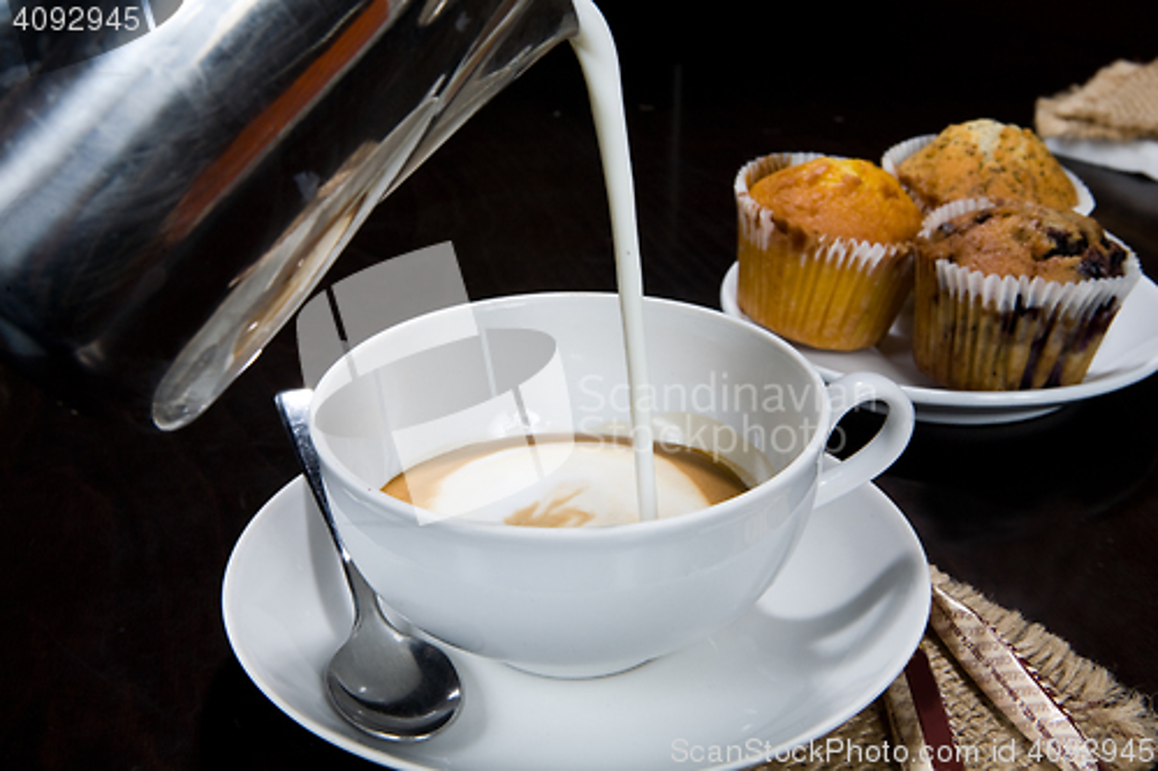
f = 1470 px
please estimate depth for the cup of coffee at 556,475
14.4 inches
does the camera sit more than 20 inches from the spot at pixel 1105,415
no
What's the depth to the muffin at 1015,295?
17.2 inches
Tell me how far into the scene the muffin top at 1024,244 sits, measured from the camera.
17.7 inches
Q: distance between the cup of coffee at 556,475 and the spot at pixel 1119,651?
5.4 inches
Compare the depth of the spot at pixel 52,461 and the teaspoon. Which is farther?
the spot at pixel 52,461
Depth-wise, the spot at pixel 1119,651 or the spot at pixel 462,533: which comes first?
the spot at pixel 462,533
Calculate the distance from the muffin at 1015,295 to the muffin top at 1024,244.
0.9 inches
